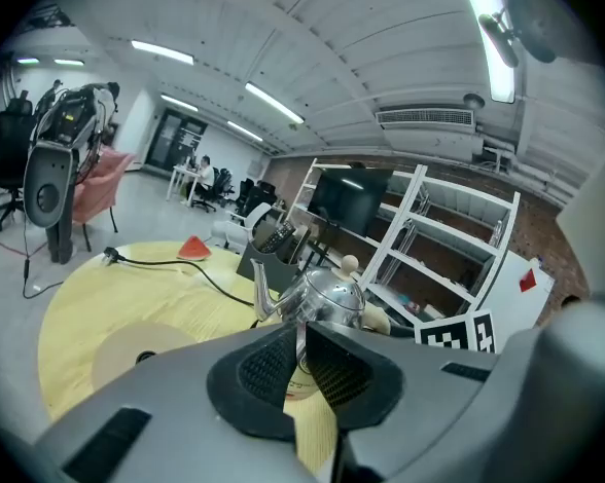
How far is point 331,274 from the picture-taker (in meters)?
0.20

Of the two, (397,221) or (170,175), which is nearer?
(397,221)

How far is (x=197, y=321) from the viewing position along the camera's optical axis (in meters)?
0.22

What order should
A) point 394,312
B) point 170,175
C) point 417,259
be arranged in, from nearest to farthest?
point 394,312
point 417,259
point 170,175

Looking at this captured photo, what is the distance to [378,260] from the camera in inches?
59.67

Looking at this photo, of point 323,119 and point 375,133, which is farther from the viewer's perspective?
point 323,119

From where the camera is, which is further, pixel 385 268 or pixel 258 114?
pixel 258 114

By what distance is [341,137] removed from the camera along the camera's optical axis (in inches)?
125.11

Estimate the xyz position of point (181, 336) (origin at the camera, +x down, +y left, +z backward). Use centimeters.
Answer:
(13.9, 17.8, -17.1)

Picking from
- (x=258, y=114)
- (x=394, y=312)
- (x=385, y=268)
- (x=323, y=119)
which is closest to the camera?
(x=394, y=312)

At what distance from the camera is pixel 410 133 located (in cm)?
159.8

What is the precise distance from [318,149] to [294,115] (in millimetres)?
1619

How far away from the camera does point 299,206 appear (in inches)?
113.33

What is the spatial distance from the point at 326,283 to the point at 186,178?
15.656 feet

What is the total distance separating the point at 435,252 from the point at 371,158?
2.02m

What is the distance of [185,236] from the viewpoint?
185.5cm

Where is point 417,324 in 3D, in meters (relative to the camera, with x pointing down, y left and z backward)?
(0.719, -1.007, -1.081)

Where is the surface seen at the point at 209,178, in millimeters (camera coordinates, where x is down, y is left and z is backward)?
(-1449, 2102, -3079)

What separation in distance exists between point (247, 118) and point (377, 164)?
4121 mm

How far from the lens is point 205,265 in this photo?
377 mm

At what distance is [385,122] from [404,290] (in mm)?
2272

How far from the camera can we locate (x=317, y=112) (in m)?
2.45

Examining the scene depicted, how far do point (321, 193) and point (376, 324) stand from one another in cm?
215.9
